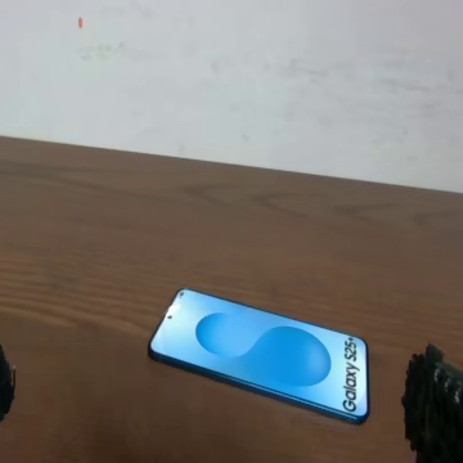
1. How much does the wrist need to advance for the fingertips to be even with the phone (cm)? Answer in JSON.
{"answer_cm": 16.5}
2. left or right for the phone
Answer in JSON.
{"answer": "right"}
